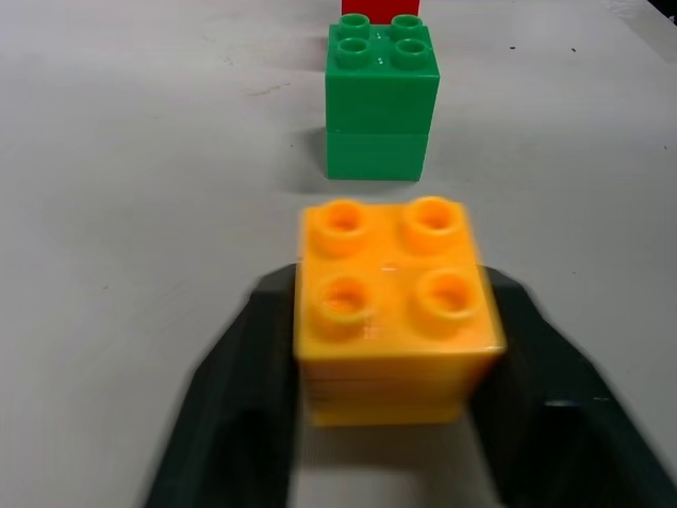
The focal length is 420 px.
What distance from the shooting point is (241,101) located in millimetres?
184

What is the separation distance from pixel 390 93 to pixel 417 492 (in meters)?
0.103

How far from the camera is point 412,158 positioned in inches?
5.55

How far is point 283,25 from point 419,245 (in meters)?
0.198

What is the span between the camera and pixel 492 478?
73mm

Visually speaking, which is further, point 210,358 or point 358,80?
point 358,80

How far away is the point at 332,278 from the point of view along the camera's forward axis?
71 mm

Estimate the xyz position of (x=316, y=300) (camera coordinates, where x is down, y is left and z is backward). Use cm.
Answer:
(0.8, 0.4, -6.9)

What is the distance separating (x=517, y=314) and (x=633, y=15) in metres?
0.264

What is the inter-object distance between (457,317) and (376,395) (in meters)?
0.023

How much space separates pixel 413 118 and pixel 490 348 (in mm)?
85

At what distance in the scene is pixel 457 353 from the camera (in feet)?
0.217

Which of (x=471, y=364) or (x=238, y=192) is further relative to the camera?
(x=238, y=192)

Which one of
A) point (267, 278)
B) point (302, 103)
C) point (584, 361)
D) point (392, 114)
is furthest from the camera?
point (302, 103)

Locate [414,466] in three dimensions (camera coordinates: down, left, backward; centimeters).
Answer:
(4.2, -1.5, -8.2)

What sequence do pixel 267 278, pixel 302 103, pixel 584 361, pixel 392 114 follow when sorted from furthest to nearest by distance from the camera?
pixel 302 103
pixel 392 114
pixel 267 278
pixel 584 361

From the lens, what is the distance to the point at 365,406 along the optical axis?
0.265 feet

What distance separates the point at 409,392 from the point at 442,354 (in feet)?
0.047

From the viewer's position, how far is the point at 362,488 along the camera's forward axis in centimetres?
8.2

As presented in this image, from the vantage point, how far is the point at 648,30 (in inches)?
9.05

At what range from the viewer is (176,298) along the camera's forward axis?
121 mm

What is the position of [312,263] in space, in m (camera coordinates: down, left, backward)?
(0.002, 0.005, -0.076)

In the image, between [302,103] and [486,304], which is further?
[302,103]
